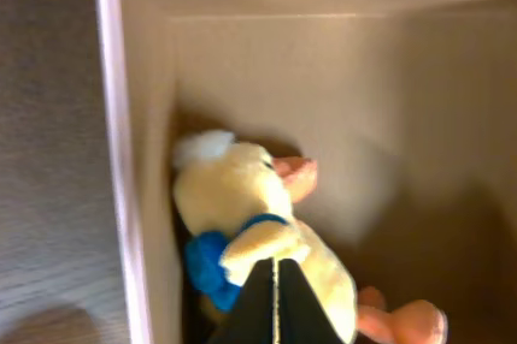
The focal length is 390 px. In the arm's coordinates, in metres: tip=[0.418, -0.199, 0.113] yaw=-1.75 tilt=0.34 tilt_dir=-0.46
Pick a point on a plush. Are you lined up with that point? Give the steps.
Plush: at (239, 187)
Going straight down, the gripper lands at: (261, 201)
Gap right in the picture ≈ -0.010 m
Gap up in the picture ≈ 0.004 m
Picture right, in the arm's axes = (cos(yaw), sin(yaw)) = (cos(-1.75), sin(-1.75)) = (-0.178, -0.984)
Picture up, in the arm's axes = (-sin(yaw), cos(yaw)) = (0.984, -0.178)
Move = gap right * picture right + gap up * picture up = -0.010 * (-0.178, -0.984) + 0.004 * (0.984, -0.178) = (0.006, 0.009) m
New position = tip + move = (0.418, -0.199) + (0.006, 0.009) = (0.424, -0.190) m
Length of the move = sqrt(0.006^2 + 0.009^2) = 0.011 m
Lined up (within 0.02 m)? 0.011 < 0.02, so yes
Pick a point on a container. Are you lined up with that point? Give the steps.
Container: at (451, 66)
Going straight down, the gripper lands at: (261, 201)
Gap right in the picture ≈ 0.107 m
Gap up in the picture ≈ 0.060 m
Picture right, in the arm's axes = (cos(yaw), sin(yaw)) = (cos(-1.75), sin(-1.75)) = (-0.178, -0.984)
Picture up, in the arm's axes = (-sin(yaw), cos(yaw)) = (0.984, -0.178)
Move = gap right * picture right + gap up * picture up = 0.107 * (-0.178, -0.984) + 0.060 * (0.984, -0.178) = (0.040, -0.116) m
New position = tip + move = (0.418, -0.199) + (0.040, -0.116) = (0.458, -0.315) m
Length of the move = sqrt(0.040^2 + (-0.116)^2) = 0.123 m
Lined up (within 0.02 m)? 0.123 >= 0.02, so no
